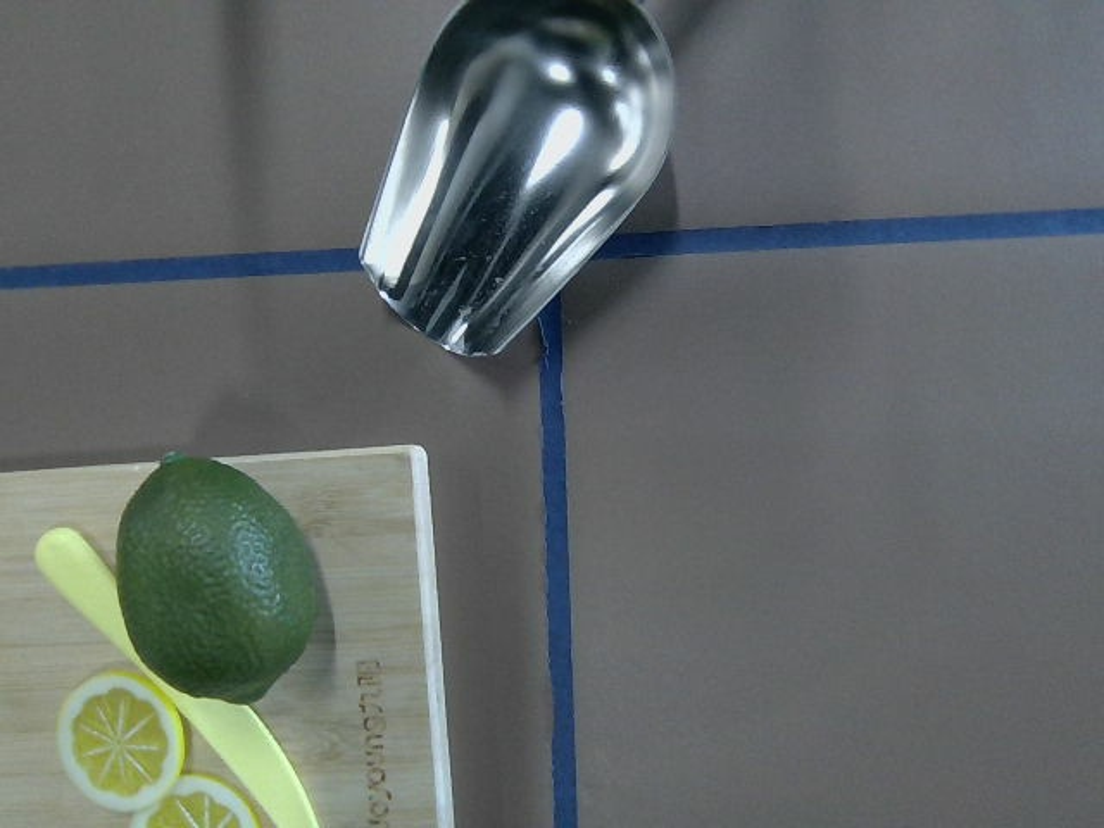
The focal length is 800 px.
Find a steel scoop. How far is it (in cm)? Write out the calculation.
Pixel: (535, 137)
Endpoints: (402, 124), (630, 209)
Size in pixels = √((630 − 402)² + (209 − 124)²) = 243 px
Physical size ≈ 9.4 cm
Depth = focal length × physical size ÷ size in pixels = 800 × 9.4 ÷ 243 = 30.9 cm
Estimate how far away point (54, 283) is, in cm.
35.6
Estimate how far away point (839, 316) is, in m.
0.325
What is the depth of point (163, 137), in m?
0.351
